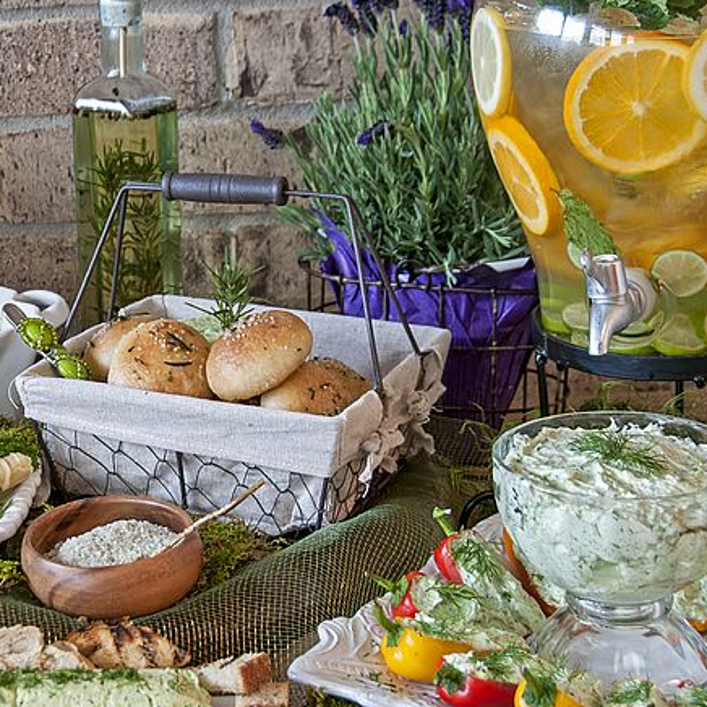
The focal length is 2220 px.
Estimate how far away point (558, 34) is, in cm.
150.0
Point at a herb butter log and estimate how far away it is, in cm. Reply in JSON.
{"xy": [51, 706], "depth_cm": 138.0}
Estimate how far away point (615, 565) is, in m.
1.343
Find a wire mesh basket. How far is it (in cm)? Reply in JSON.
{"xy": [231, 430], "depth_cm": 160.2}
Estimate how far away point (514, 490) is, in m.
1.371
